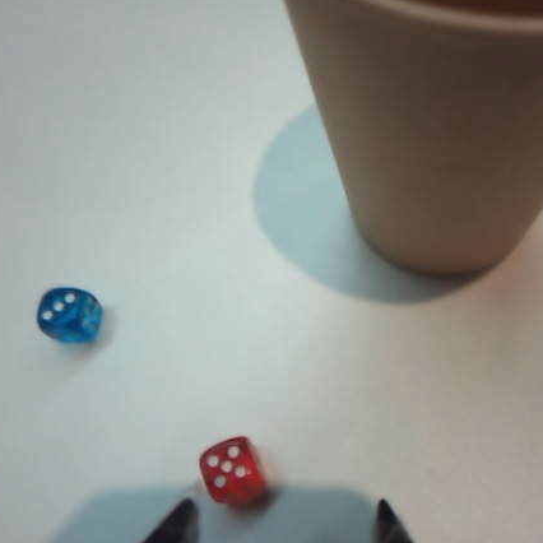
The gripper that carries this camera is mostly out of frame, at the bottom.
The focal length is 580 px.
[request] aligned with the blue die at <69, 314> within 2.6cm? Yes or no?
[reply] No.
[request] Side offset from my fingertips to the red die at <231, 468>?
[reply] About 1.5cm left, I think.
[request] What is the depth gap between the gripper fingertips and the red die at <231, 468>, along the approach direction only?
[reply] 2.9cm ahead.
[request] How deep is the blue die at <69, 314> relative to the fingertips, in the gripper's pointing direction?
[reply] Still 6.0cm.
